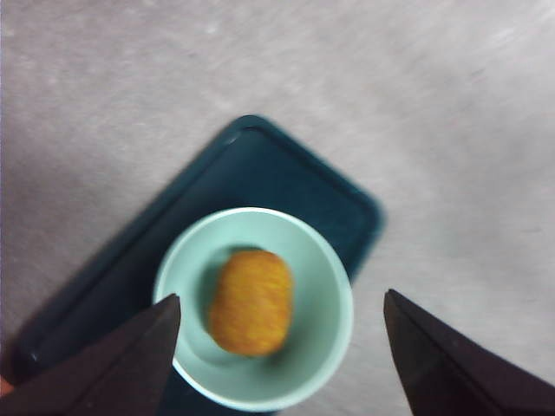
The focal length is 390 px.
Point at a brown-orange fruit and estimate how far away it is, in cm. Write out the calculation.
Pixel: (251, 303)
Edges: (237, 353), (269, 252)
Size in pixels = sqrt((269 - 237)^2 + (353 - 252)^2) = 106 px
Real size: about 7.1 cm
Distance = focal length * real size / size in pixels = 390 * 7.1 / 106 = 26.1 cm
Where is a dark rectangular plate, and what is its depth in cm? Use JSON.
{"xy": [251, 165], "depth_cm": 34.2}
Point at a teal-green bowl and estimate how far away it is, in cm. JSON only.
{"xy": [322, 347], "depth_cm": 25.8}
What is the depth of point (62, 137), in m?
0.32
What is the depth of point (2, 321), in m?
0.26
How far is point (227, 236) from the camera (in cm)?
28.8
